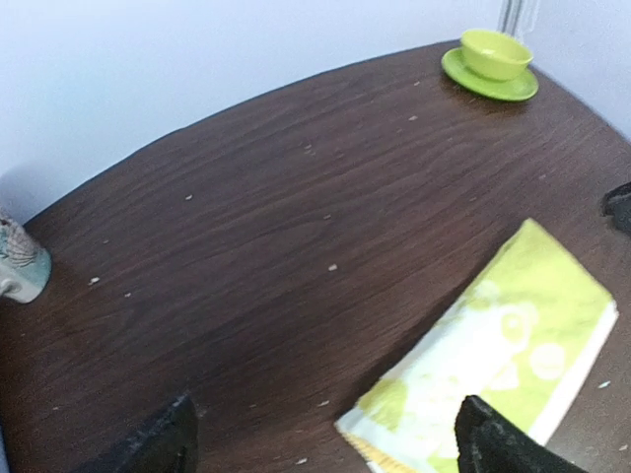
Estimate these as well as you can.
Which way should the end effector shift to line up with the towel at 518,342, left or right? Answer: Right.
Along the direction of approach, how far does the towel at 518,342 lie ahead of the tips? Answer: 4.2 inches.
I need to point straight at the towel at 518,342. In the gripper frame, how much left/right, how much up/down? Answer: Right: 5.8 inches and down: 2.8 inches.
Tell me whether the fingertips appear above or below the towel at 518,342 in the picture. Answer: Below.
